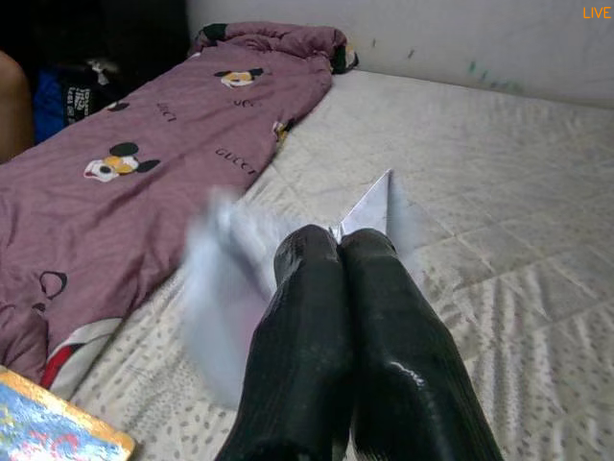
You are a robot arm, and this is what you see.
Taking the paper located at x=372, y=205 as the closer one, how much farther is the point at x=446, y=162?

71.2 centimetres

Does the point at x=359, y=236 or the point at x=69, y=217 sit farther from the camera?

the point at x=69, y=217

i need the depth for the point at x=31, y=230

60.4 centimetres

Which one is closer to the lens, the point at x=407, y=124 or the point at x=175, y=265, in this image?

the point at x=175, y=265

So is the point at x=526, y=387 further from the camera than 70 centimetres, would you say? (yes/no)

no

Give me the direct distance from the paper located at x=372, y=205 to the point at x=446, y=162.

77.5 centimetres

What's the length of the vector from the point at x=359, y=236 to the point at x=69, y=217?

65.4 centimetres

